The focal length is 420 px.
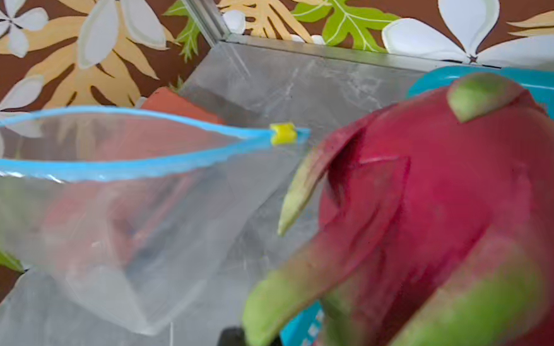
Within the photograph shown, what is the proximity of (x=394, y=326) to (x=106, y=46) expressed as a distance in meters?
0.701

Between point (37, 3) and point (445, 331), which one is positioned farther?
point (37, 3)

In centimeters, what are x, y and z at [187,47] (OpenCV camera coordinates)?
(-17.6, -23.0, 79.5)

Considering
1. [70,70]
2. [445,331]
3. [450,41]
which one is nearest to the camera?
[445,331]

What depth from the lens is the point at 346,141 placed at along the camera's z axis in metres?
0.103

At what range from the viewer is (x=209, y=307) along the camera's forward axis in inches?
18.63

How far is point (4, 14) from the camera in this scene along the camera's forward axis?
0.550 metres

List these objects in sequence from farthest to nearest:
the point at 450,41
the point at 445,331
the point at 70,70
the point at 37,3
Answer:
the point at 70,70 → the point at 37,3 → the point at 450,41 → the point at 445,331

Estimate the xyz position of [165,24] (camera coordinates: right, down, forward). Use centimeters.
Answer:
(-20.6, -25.8, 74.5)

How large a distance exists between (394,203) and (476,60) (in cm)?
49.6

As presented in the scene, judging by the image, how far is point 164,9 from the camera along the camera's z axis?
0.733m

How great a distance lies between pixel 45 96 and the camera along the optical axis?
62.7cm

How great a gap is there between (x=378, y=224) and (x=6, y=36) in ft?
2.133

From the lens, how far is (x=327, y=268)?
0.090 m

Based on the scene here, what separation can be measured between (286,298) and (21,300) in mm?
653

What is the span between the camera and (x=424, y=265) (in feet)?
0.294

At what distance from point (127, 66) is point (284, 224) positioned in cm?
68.0

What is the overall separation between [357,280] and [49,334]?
57.9cm

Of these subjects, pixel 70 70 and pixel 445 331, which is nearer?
pixel 445 331

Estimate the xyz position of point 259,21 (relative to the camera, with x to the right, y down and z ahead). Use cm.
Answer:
(-3.2, -25.4, 72.7)

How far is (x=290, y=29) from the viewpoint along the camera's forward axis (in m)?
0.692

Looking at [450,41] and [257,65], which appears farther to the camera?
[257,65]

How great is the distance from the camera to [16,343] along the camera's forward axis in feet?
1.860
